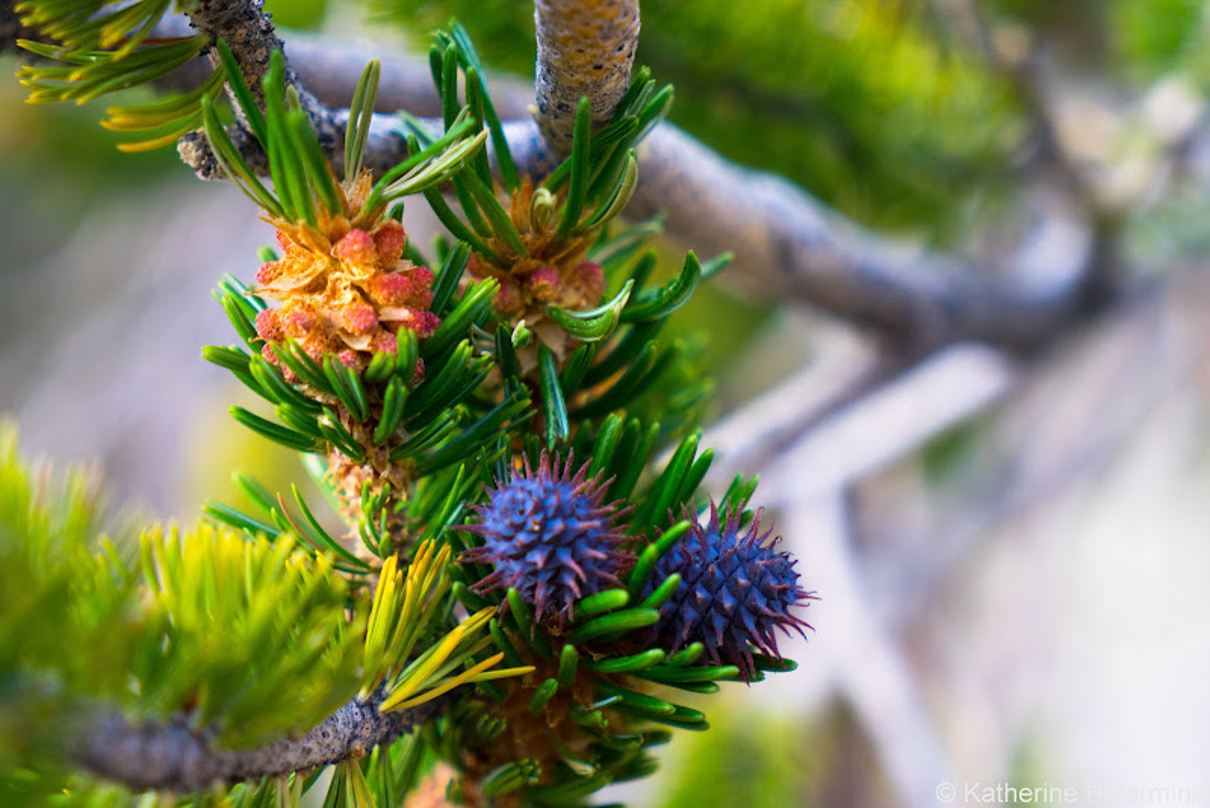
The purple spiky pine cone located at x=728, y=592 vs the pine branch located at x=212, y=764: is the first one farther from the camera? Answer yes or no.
Yes

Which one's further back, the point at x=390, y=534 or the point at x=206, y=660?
The point at x=390, y=534

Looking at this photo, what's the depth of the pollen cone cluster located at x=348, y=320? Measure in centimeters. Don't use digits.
Fifteen centimetres

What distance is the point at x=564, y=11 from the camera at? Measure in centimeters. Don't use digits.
Fifteen centimetres

